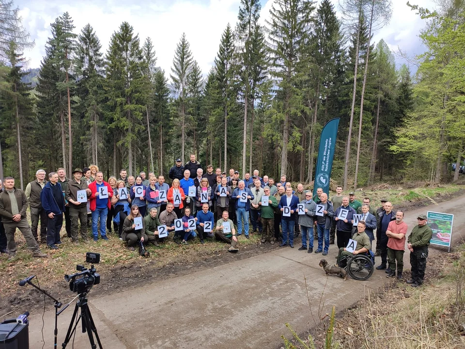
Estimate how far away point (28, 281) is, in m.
3.159
